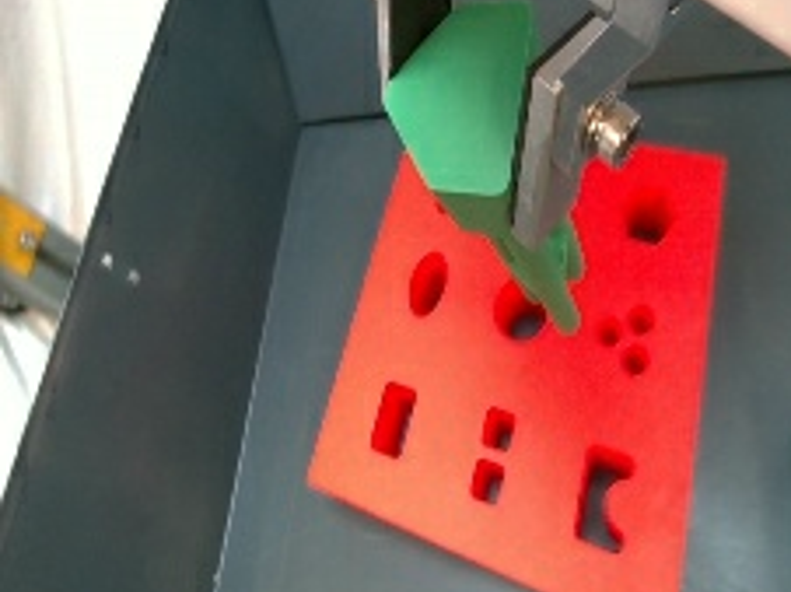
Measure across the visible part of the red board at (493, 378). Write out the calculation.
Actual size ≈ 22.7 cm
Opposite edges: (346, 362), (697, 401)
Size in pixels = sqrt((697 - 346)^2 + (401 - 362)^2) = 353 px
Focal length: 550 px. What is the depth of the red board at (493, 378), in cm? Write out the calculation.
Distance = focal length * actual size / size in pixels = 550 * 22.7 / 353 = 35.4 cm
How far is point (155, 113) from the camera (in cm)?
40.9
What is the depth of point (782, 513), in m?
0.33
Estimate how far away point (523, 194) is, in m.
0.12
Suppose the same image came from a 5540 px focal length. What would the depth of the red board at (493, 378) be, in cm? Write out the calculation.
Distance = focal length * actual size / size in pixels = 5540 * 22.7 / 353 = 356.3 cm
